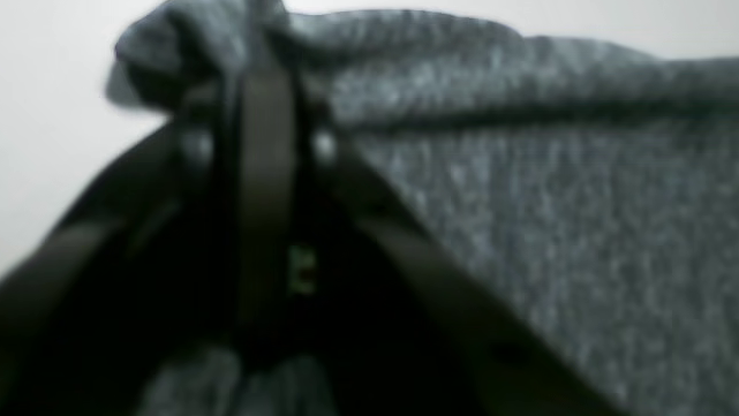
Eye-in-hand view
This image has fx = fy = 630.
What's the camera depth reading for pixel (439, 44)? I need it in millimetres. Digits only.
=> 145
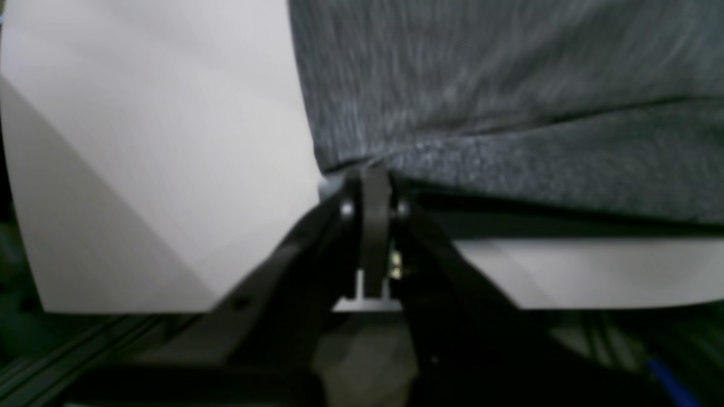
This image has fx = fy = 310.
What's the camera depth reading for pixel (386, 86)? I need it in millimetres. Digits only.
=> 176
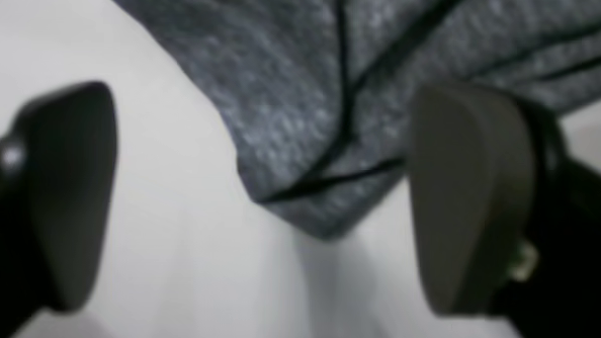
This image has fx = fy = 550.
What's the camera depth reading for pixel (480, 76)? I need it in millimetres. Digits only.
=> 148
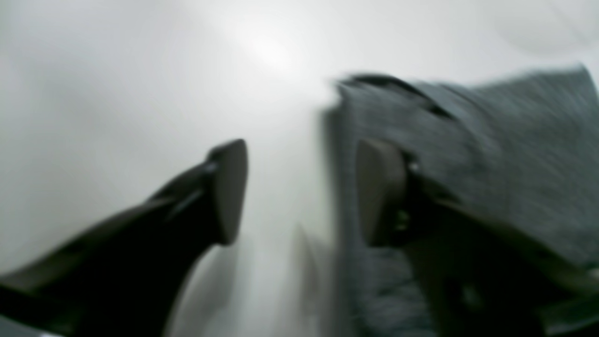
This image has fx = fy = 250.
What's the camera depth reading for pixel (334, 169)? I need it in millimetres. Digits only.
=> 190
